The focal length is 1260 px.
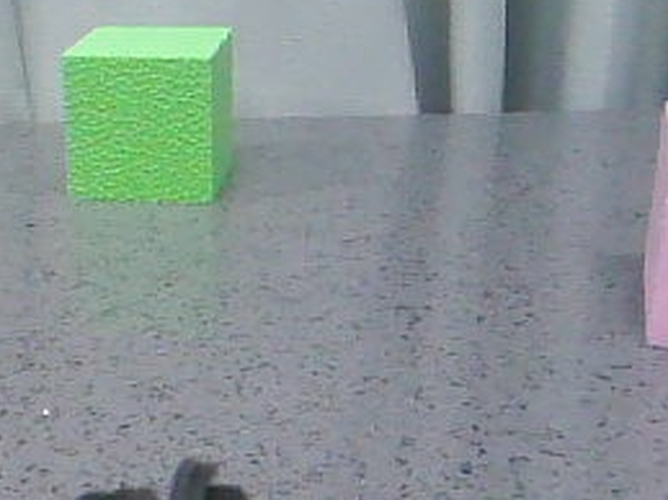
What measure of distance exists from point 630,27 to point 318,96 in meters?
0.162

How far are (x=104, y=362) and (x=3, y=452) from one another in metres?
0.059

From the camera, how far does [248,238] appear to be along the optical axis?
0.476 meters

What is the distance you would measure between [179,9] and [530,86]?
0.624 ft

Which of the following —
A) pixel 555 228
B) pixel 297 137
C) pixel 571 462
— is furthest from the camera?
pixel 297 137

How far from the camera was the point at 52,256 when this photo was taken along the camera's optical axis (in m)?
0.455

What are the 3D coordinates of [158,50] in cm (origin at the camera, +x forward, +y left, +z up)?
(50.0, 7.0, 8.0)

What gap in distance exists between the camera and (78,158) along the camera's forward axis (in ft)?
1.667

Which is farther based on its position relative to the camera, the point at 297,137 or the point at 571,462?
the point at 297,137

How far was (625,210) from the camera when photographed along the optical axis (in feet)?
1.689

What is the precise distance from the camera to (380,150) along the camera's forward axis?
59.0cm

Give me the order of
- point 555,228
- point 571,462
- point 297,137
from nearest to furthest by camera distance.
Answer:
point 571,462 < point 555,228 < point 297,137

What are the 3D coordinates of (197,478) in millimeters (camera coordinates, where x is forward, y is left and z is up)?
(121, 13, -22)

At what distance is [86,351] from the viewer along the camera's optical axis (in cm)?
37.8

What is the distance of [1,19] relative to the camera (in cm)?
61.2

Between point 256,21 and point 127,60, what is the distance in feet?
0.497

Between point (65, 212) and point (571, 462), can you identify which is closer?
point (571, 462)

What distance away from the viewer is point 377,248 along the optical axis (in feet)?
1.532

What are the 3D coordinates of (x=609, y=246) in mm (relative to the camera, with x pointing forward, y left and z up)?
(474, -98, 1)

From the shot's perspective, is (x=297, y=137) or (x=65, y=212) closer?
(x=65, y=212)

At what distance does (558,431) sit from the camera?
1.118ft

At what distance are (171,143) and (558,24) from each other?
0.847ft

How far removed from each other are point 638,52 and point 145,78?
29.8 centimetres
